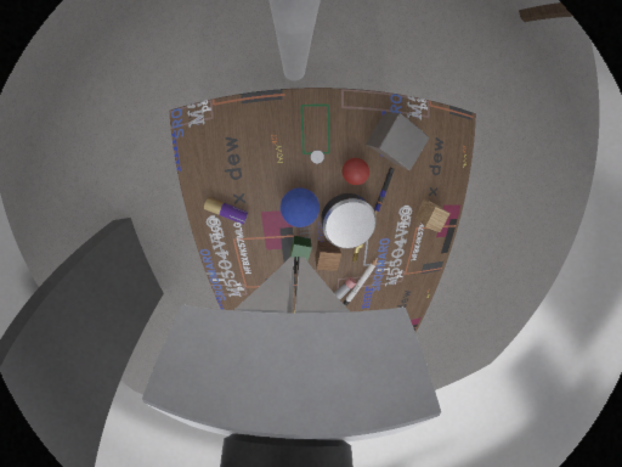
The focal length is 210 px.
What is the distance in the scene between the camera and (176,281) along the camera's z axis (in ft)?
3.924

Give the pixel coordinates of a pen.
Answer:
(384, 190)

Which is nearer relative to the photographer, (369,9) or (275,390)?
(275,390)

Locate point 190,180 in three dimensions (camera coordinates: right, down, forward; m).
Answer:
(-0.194, -0.085, 0.295)

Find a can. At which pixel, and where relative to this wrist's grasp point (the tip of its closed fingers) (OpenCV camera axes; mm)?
(348,220), offset (66, -40, 145)

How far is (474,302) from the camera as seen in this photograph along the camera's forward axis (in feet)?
5.257

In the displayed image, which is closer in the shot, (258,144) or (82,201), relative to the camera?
(258,144)

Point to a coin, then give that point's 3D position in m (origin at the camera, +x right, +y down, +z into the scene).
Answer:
[317, 156], at (0.010, -0.112, 0.294)

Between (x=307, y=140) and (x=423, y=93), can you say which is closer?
(x=307, y=140)

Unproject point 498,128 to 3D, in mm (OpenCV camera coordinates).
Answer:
(1177, -659, 836)

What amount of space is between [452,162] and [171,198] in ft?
3.844

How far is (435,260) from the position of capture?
0.412 m

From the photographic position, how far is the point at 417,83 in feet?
2.454

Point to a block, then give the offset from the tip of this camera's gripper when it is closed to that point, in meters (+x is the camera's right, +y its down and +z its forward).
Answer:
(300, 247), offset (-0.006, 0.002, 0.168)

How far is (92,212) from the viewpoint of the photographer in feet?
2.934

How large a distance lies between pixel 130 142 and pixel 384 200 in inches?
48.52

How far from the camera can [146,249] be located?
3.499 ft

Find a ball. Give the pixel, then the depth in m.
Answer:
(299, 207), 0.274 m

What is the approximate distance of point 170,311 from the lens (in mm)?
1340

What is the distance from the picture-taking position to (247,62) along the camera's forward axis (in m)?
0.675

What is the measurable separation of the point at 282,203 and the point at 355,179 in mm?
105

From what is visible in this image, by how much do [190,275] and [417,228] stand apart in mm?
1293

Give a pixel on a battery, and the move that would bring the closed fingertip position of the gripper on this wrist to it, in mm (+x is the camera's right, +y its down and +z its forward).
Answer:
(225, 211), offset (-120, -55, 139)
